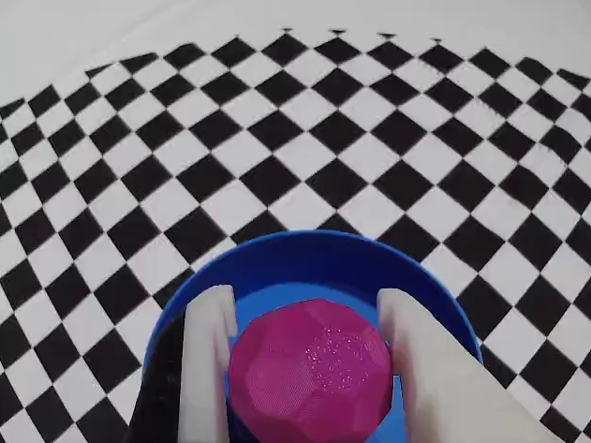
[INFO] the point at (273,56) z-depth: 25.7 centimeters.
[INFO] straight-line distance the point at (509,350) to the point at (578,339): 3.3 centimeters.
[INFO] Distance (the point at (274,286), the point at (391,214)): 5.7 centimeters.
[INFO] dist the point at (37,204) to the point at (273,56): 14.3 centimeters.
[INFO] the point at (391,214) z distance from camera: 20.8 centimeters.
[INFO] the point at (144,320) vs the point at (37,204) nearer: The point at (144,320).
